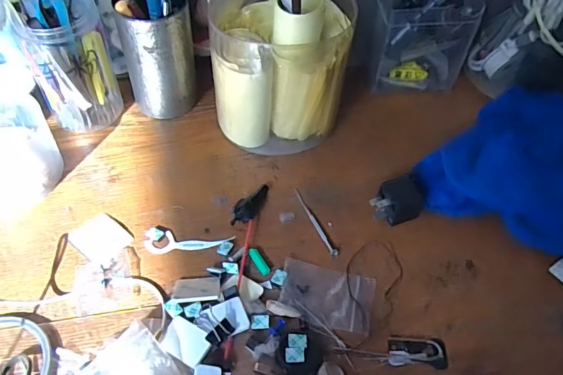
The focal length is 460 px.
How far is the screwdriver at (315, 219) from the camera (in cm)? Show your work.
Opposite edges: (296, 189), (336, 256)
Physical span across the view ≈ 6.8 cm
Apparent span = √((336 − 296)² + (256 − 189)²) = 78 px
Depth = focal length × physical span ÷ apparent span = 460 × 6.8 ÷ 78 = 40.1 cm
